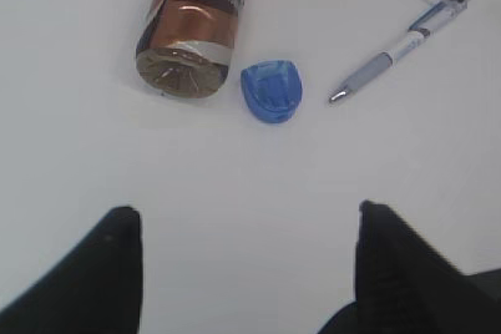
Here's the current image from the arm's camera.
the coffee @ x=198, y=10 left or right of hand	Left
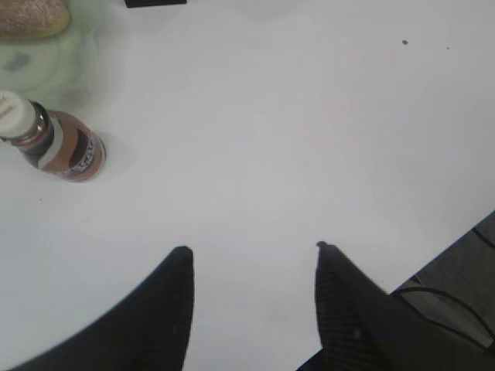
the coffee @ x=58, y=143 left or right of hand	Left
